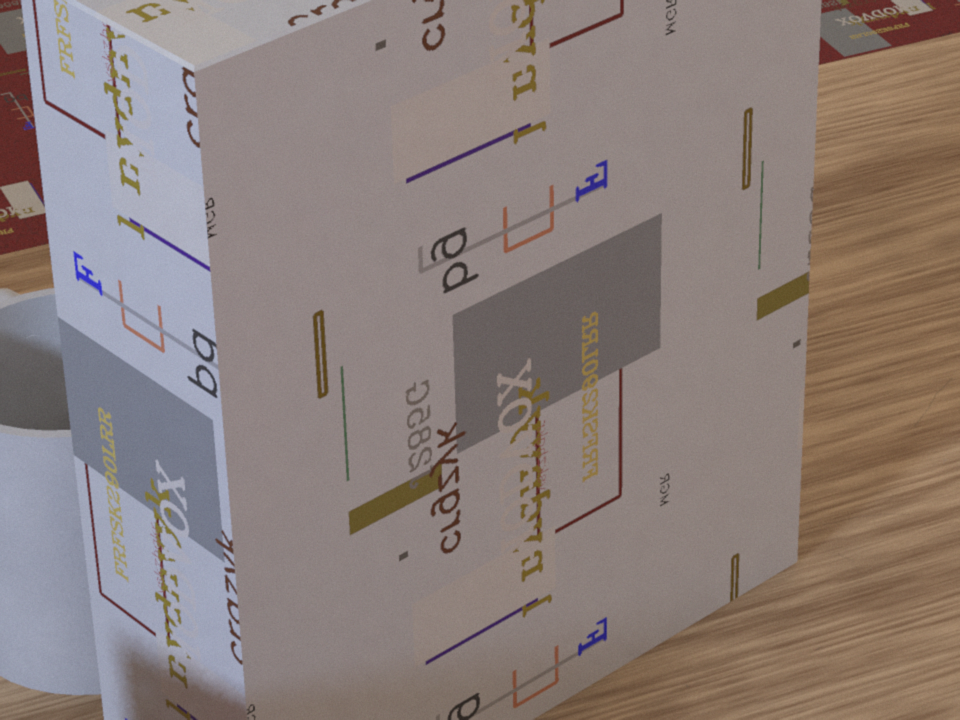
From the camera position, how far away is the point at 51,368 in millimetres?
775

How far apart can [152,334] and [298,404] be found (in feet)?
0.11

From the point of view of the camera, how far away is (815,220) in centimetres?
93.9

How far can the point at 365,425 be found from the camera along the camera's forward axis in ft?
2.15

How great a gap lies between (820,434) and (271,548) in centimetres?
23.7

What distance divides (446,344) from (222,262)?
2.88 inches

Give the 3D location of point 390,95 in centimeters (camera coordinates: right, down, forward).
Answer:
(-1.8, -5.4, 61.9)

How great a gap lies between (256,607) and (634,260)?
12.0 cm

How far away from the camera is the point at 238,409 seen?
62.5 centimetres

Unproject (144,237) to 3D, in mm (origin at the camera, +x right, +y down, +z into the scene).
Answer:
(-68, -25, 619)

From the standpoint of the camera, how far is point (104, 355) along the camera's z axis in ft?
2.14

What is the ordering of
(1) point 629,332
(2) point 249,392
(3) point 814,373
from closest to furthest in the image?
(2) point 249,392 → (1) point 629,332 → (3) point 814,373

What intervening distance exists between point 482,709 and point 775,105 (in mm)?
159

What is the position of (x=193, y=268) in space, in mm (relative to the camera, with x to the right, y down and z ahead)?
(-57, -18, 609)

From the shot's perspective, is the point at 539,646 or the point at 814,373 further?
the point at 814,373

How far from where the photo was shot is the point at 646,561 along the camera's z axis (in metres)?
0.74

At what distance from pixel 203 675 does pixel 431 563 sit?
58 mm

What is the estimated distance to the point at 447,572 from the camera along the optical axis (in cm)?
69.3

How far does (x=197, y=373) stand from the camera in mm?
624

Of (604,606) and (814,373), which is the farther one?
(814,373)

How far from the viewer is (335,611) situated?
2.205 ft

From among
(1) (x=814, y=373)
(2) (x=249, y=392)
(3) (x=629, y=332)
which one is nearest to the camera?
(2) (x=249, y=392)

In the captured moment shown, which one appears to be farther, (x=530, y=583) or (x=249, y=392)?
(x=530, y=583)
